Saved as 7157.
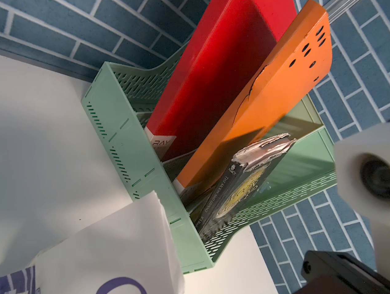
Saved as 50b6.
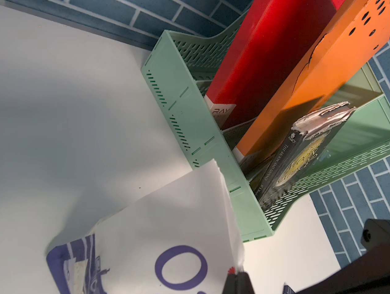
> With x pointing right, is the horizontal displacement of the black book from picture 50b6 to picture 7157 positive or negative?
Negative.
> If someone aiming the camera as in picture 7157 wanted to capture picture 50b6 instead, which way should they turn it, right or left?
Left.
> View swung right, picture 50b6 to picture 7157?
Yes.
